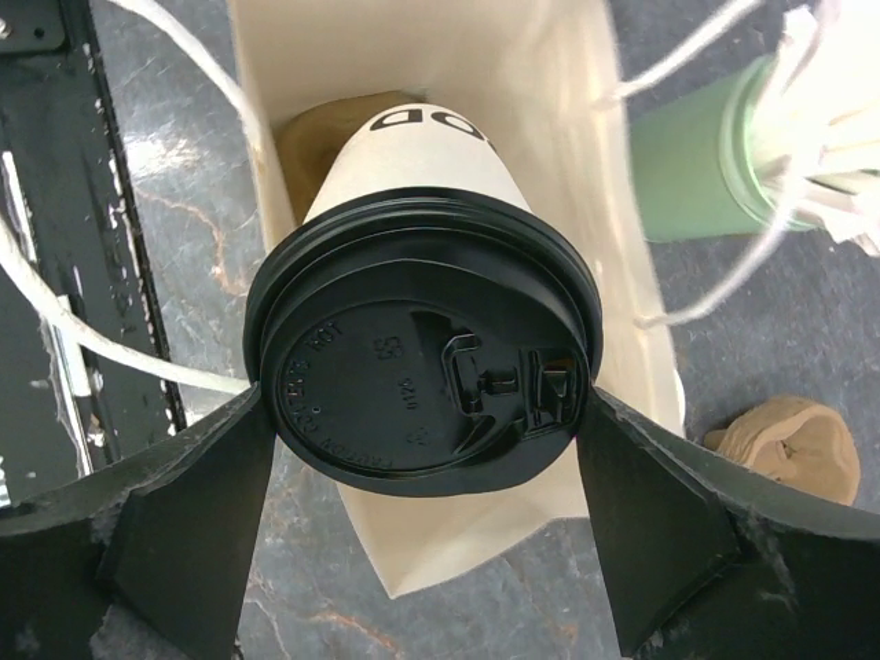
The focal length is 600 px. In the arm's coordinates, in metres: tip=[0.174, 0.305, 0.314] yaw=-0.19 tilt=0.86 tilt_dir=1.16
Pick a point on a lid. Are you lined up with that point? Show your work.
Lid: at (424, 319)
Where the gripper would land, going straight down: (425, 398)
Offset right in the image ~ -0.005 m
Offset up in the image ~ 0.021 m
Image right, in the arm's axes = (cos(yaw), sin(yaw)) = (cos(-0.19), sin(-0.19)) = (0.982, -0.189)
Image up, in the arm's axes = (-sin(yaw), cos(yaw)) = (0.189, 0.982)
Move = offset right * image right + offset up * image up = -0.005 * (0.982, -0.189) + 0.021 * (0.189, 0.982) = (-0.001, 0.022) m
Goal = tip + move = (0.174, 0.305) + (-0.001, 0.022) = (0.173, 0.327) m
Length of the move = sqrt((-0.001)**2 + 0.022**2) = 0.022 m
Lined up (within 0.02 m)? 0.022 >= 0.02, so no
